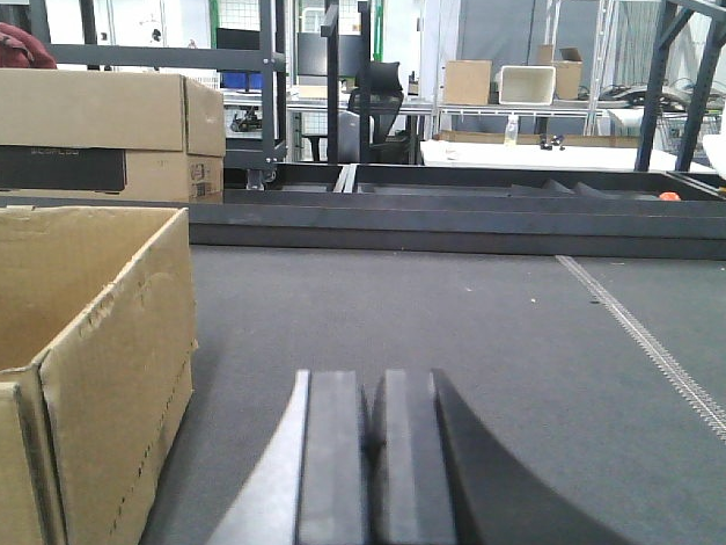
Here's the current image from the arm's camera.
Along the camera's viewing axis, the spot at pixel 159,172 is 101.5 cm out.
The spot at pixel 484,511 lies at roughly 7.1 cm from the camera.
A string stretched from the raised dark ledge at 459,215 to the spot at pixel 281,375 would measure 49.8 cm.
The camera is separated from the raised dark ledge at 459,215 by 100.9 cm.
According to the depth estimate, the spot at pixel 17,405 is 25.2 cm from the camera.
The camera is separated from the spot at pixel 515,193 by 168.9 cm.
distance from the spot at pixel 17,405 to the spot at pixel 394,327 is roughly 54.0 cm
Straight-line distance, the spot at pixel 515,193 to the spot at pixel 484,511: 169.6 cm.
